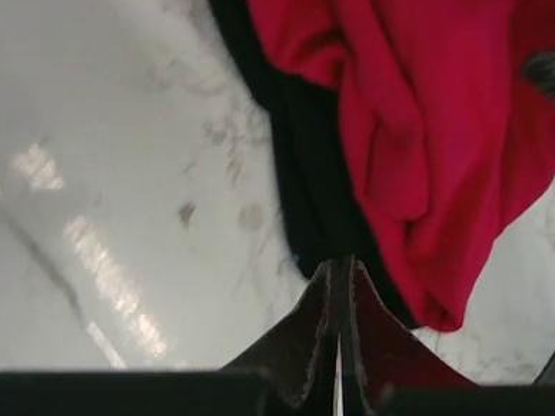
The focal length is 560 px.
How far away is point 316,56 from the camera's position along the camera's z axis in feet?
0.71

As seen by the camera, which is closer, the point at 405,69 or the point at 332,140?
the point at 405,69

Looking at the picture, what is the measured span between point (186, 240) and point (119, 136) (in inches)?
1.95

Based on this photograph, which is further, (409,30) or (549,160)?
(549,160)

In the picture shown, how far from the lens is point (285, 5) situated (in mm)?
213

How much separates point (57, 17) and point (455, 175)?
6.69 inches

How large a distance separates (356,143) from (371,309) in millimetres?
140

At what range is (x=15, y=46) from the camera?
0.617 ft

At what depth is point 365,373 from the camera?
0.07 m

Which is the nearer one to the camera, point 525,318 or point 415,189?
point 415,189

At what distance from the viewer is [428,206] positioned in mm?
254

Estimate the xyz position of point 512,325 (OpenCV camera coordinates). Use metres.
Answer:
(0.180, 0.090, 0.412)

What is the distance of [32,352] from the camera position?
20.2 centimetres

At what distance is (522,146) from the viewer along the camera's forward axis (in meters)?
0.30

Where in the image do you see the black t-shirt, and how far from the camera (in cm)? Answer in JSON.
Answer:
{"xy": [308, 165], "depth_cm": 25.4}

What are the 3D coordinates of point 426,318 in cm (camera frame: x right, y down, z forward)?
(7.8, 5.8, 28.8)

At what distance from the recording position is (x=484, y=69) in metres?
0.24

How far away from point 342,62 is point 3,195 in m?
0.13

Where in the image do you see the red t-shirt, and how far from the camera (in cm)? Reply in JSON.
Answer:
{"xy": [424, 43], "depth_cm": 21.8}
